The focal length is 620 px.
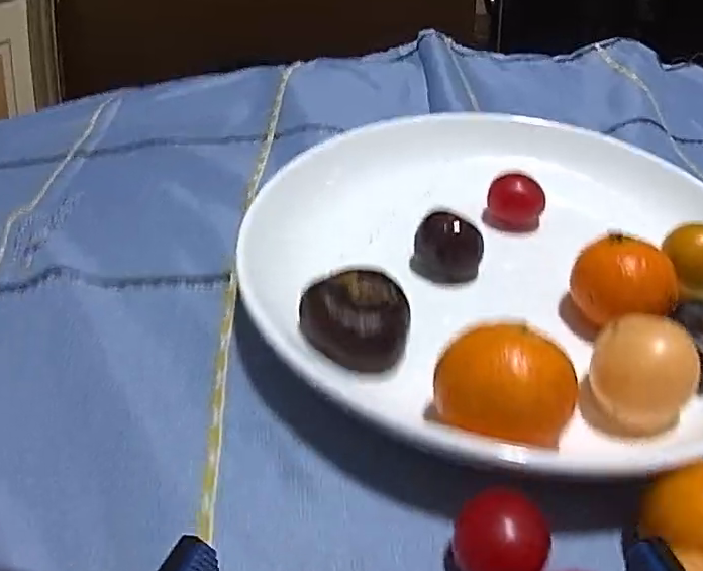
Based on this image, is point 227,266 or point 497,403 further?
point 227,266

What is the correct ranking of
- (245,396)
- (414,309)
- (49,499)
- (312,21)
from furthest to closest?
1. (312,21)
2. (414,309)
3. (245,396)
4. (49,499)

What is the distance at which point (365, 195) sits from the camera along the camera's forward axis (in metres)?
0.327

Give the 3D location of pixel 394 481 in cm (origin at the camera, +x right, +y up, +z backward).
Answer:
(1.4, -6.7, -20.6)

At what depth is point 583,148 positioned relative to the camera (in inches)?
13.76

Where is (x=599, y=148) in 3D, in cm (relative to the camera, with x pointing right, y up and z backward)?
(14.5, 8.6, -34.6)

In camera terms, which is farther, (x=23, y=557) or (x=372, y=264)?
(x=372, y=264)

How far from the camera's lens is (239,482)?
208mm

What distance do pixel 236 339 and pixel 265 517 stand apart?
0.298 feet

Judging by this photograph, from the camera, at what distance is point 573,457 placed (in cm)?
16.8

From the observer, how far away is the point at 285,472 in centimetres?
21.0

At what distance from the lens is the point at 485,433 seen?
0.597 ft

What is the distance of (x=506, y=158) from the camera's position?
1.173 ft

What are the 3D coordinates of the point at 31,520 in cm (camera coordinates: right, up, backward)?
(-12.0, -8.1, -19.6)

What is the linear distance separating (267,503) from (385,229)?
0.524 feet

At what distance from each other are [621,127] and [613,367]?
290mm

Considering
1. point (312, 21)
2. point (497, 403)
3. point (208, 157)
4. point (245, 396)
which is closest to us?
point (497, 403)

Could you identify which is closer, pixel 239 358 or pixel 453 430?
pixel 453 430

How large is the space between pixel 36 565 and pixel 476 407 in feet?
0.527

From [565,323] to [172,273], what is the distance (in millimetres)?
191

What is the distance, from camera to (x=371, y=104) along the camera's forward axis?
0.467 m

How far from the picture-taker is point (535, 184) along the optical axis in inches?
12.11

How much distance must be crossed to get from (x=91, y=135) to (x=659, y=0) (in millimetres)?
1128
